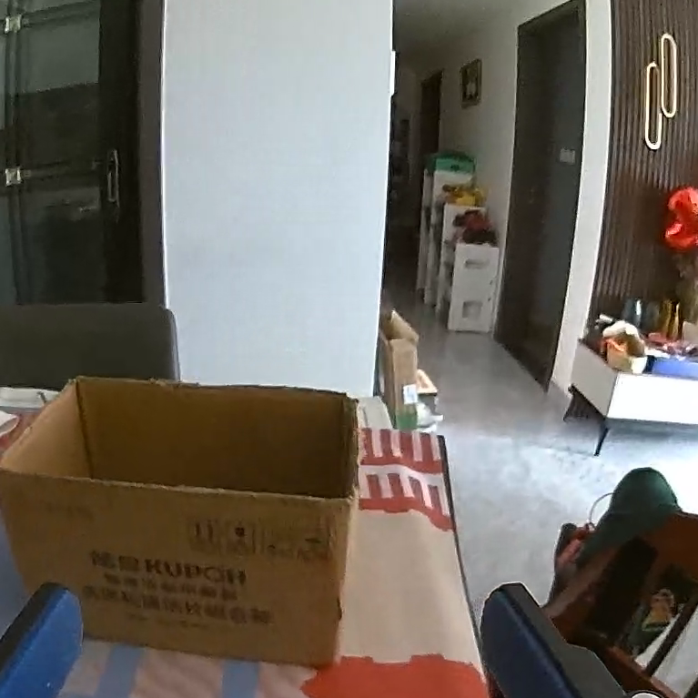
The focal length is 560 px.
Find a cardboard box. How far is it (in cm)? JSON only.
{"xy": [194, 514], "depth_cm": 31.5}
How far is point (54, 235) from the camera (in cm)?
153.9
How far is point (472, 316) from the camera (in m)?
3.56
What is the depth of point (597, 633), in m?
0.50
